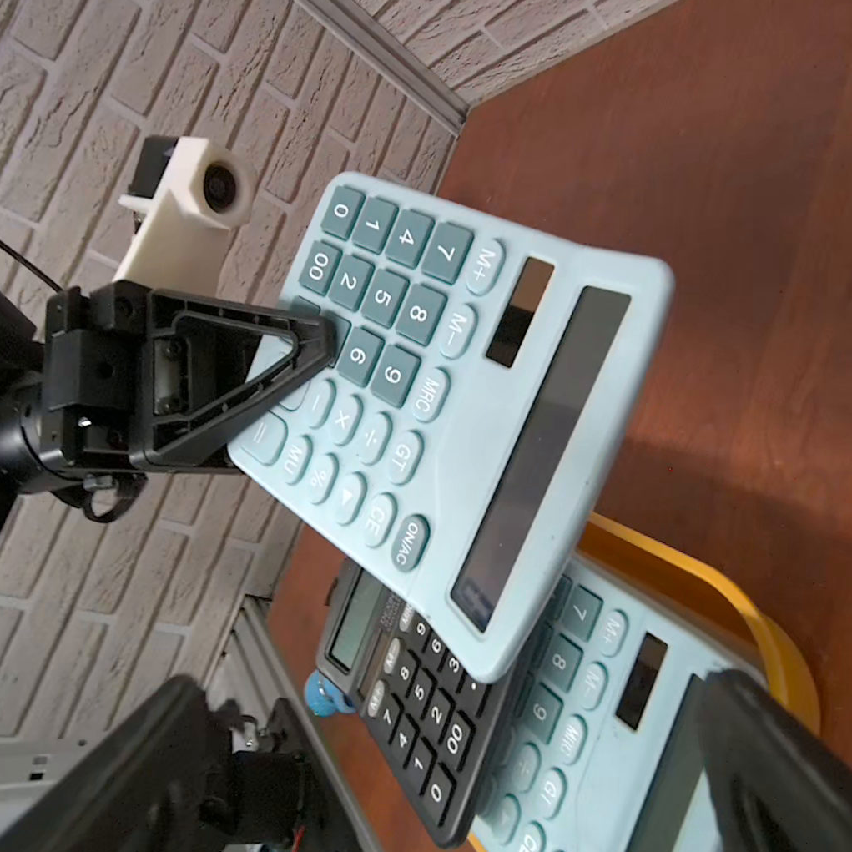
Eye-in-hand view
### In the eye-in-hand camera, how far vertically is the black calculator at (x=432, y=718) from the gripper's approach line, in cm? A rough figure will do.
15 down

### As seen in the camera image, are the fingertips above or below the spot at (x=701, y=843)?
Above.

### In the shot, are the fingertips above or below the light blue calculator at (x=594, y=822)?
Above.

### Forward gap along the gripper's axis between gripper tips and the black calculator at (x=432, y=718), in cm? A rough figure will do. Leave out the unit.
10

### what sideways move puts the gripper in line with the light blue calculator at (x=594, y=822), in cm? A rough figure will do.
5 right

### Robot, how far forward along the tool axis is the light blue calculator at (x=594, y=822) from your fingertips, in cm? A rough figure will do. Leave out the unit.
6

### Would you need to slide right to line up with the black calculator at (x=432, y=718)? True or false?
False.

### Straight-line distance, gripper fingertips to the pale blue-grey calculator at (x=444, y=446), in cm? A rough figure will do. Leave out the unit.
9

